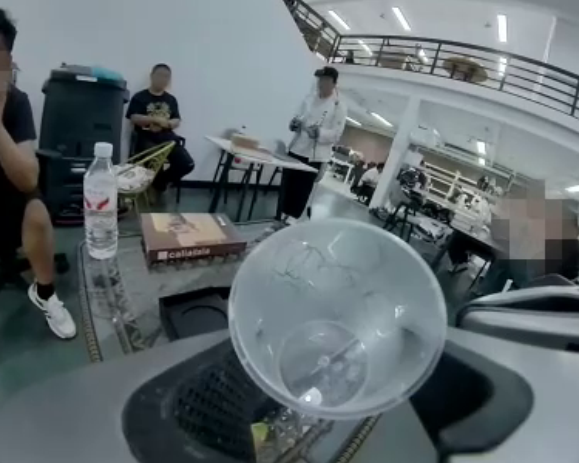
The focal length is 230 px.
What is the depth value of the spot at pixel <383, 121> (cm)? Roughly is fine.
Approx. 463 cm
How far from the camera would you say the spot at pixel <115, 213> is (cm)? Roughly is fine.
Approx. 43 cm
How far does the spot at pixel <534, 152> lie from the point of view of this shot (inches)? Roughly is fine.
Approx. 107 in
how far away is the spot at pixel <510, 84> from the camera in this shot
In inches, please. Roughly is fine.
Approx. 93 in
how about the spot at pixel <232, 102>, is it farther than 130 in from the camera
Nope
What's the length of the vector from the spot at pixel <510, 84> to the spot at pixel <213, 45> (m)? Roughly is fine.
Approx. 4.44 m
